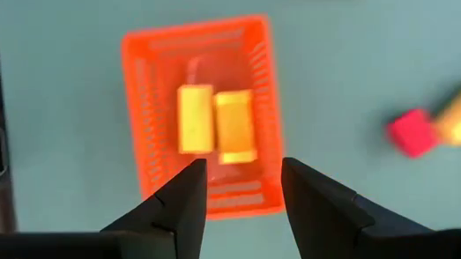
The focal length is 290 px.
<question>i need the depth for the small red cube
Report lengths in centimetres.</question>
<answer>25.1</answer>
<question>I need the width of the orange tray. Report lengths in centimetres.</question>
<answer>11.5</answer>
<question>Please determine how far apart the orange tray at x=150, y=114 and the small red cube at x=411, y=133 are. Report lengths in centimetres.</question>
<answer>22.9</answer>
